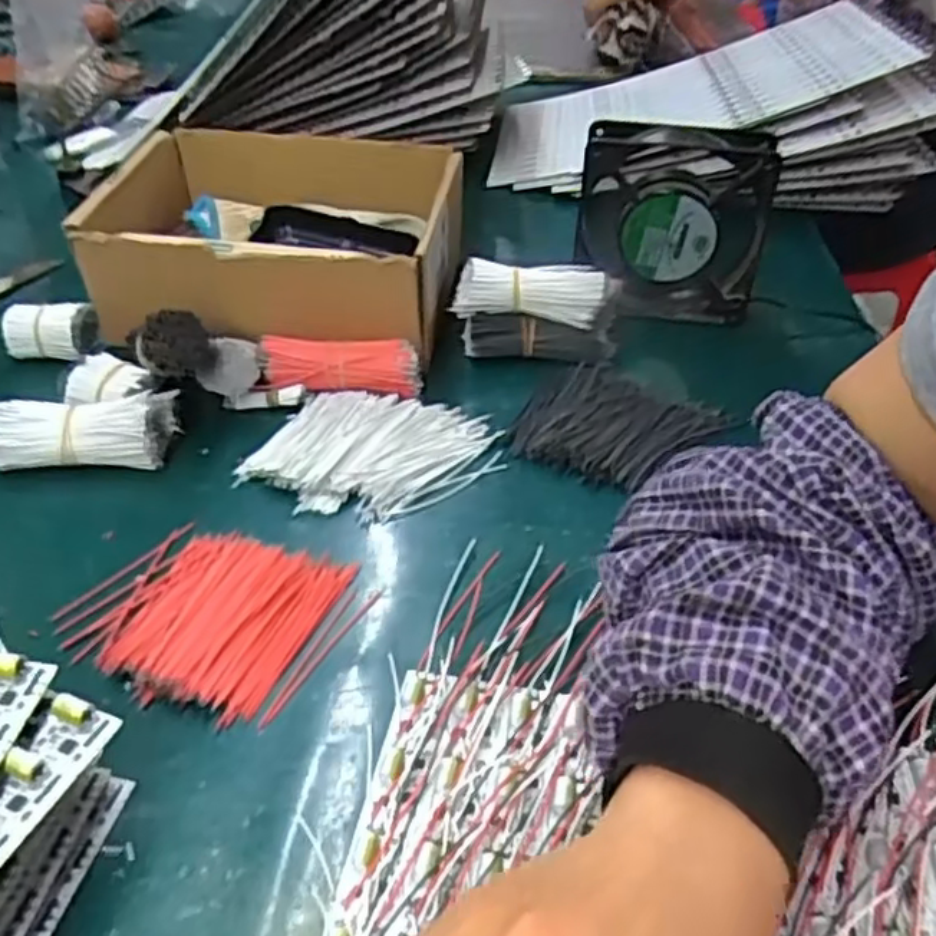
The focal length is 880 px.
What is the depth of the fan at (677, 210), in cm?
58.4
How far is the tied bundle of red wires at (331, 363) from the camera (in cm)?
54.0
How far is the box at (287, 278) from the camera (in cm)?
61.5
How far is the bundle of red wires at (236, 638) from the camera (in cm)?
40.6
